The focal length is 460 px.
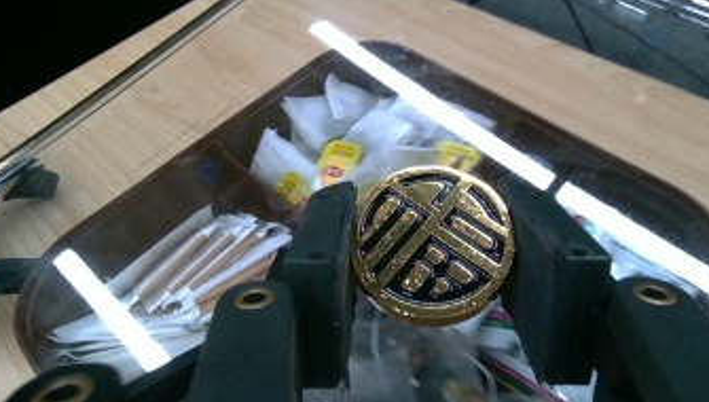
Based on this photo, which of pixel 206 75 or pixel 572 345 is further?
pixel 206 75

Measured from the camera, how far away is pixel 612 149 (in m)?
0.305

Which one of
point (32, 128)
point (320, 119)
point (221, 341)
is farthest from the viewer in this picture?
point (32, 128)

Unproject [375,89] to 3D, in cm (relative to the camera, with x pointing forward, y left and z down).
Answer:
(30.5, -1.5, -7.4)

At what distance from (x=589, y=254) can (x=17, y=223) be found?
0.373m

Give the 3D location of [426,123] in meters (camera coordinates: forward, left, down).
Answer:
(0.278, -0.044, -0.047)

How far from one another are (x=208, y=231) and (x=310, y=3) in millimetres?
282

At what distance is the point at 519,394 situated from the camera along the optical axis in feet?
0.586

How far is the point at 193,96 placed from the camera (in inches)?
15.13

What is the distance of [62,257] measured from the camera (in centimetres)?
23.9

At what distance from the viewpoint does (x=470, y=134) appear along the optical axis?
27.0 centimetres

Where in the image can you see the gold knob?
(432, 246)

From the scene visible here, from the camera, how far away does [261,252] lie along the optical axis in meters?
0.247

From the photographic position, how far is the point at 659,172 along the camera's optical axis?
29.0cm

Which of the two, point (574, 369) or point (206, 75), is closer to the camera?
point (574, 369)

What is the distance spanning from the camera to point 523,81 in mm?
352

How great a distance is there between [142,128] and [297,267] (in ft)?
1.125

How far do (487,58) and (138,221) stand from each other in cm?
28.6
